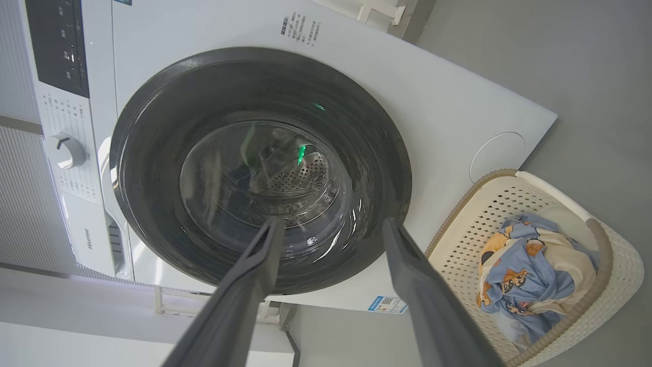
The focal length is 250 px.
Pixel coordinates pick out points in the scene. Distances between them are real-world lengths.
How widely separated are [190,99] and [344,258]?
0.362m

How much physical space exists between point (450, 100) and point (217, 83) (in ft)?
1.055

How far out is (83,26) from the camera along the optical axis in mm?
286

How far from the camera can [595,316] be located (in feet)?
0.827

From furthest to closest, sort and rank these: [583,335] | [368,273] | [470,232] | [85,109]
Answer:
[368,273], [470,232], [85,109], [583,335]

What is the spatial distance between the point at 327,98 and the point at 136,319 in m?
1.747

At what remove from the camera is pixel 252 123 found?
35.6 cm

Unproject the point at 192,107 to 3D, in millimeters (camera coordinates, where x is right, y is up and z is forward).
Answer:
(-171, 98, 322)

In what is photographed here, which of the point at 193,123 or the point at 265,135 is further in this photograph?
the point at 265,135

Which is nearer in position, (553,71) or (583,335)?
(583,335)

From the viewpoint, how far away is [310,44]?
31.1 centimetres

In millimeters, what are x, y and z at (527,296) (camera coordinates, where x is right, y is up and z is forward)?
(275, -153, 331)

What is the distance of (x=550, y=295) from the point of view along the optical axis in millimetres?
316

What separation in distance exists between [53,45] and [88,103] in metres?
0.077

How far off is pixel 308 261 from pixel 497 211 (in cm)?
34.9

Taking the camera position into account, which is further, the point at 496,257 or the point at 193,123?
the point at 496,257

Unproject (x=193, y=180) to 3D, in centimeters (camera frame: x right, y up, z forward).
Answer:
(-21.7, 0.4, 41.6)

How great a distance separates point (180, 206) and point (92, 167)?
0.138m

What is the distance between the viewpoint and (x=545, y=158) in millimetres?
432

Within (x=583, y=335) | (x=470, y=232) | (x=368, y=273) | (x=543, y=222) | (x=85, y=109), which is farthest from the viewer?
(x=368, y=273)

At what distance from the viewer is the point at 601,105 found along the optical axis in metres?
0.366

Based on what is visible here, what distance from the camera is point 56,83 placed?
0.316m

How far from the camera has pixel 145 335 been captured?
1292 millimetres
